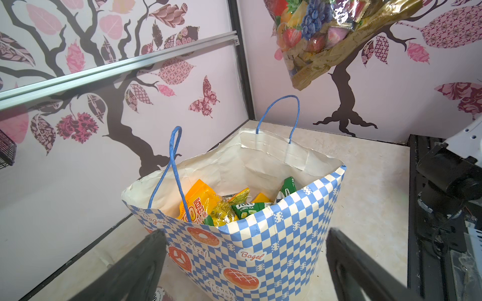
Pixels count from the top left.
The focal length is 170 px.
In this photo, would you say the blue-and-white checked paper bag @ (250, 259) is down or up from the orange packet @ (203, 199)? down
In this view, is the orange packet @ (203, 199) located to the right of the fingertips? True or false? false
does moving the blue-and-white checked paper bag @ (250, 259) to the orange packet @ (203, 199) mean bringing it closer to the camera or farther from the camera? farther
